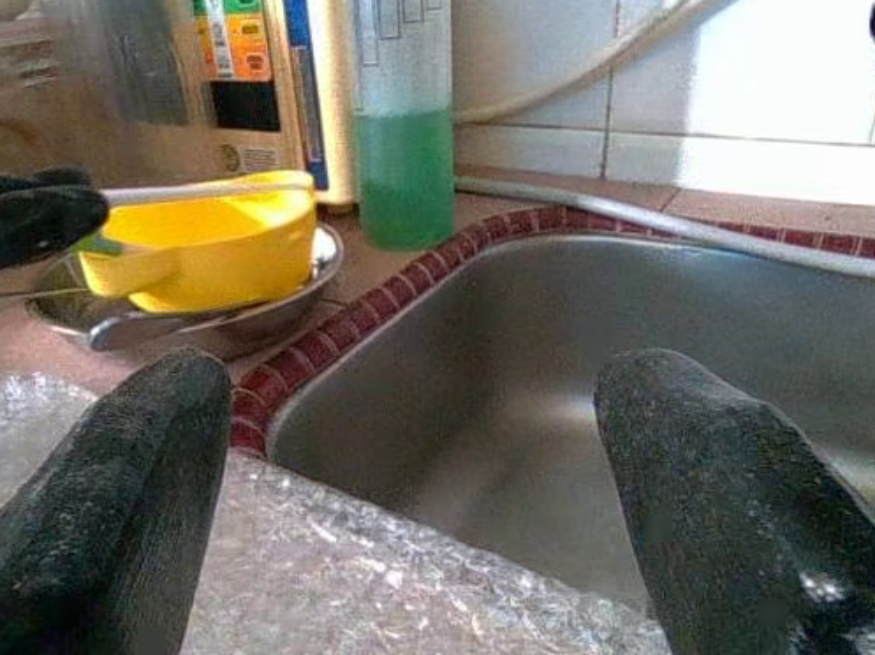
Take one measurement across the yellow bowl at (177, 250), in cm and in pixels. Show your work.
Real span ≈ 10.6 cm
Edges: (81, 267), (313, 228)
Span in the image = √((313 − 81)² + (267 − 228)²) = 235 px
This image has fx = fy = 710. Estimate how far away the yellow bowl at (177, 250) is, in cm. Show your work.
Depth = focal length × real span ÷ span in the image = 710 × 10.6 ÷ 235 = 32.0 cm
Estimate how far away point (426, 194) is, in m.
0.425
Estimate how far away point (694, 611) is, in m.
0.074
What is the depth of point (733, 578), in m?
0.067
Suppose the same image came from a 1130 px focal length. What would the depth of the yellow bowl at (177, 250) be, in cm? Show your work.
Depth = focal length × real span ÷ span in the image = 1130 × 10.6 ÷ 235 = 51.0 cm
